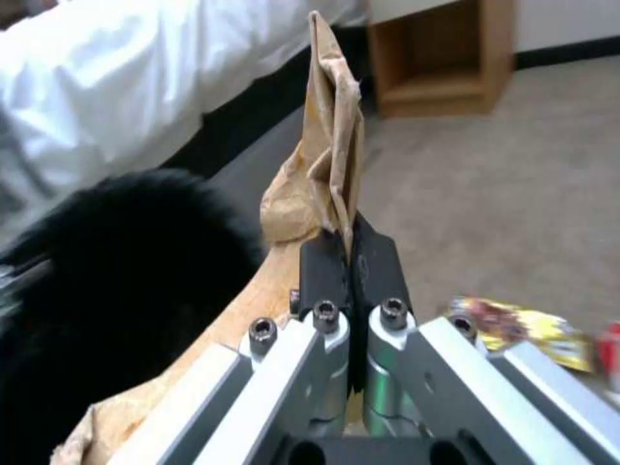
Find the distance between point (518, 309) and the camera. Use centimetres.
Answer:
About 49.9 centimetres.
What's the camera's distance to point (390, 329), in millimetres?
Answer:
About 87 millimetres.
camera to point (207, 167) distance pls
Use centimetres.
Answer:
About 82.8 centimetres.
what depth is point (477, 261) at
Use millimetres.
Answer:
About 614 millimetres.
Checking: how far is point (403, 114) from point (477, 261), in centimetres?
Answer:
About 71.1 centimetres.
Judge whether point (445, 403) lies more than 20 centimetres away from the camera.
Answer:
No.
